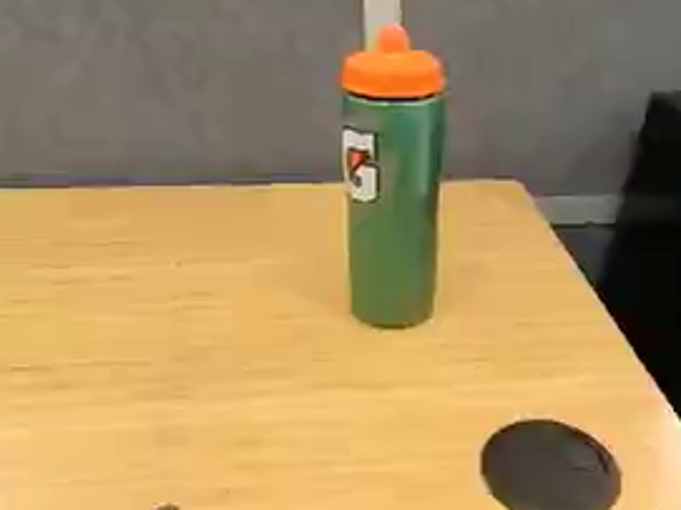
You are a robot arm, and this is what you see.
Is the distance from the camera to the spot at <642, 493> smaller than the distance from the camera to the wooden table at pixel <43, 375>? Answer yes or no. yes
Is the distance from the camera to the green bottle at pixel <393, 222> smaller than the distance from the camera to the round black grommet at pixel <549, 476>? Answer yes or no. no
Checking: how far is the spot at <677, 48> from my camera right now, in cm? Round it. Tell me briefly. From the viewpoint of this photo, the spot at <677, 48> is 79 centimetres away.
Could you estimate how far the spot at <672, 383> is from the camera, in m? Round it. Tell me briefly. The estimated depth of the spot at <672, 383> from the camera is 0.69 metres.
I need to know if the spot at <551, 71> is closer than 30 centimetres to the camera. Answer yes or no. no
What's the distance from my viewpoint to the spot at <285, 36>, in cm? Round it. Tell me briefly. The spot at <285, 36> lies at roughly 78 centimetres from the camera.
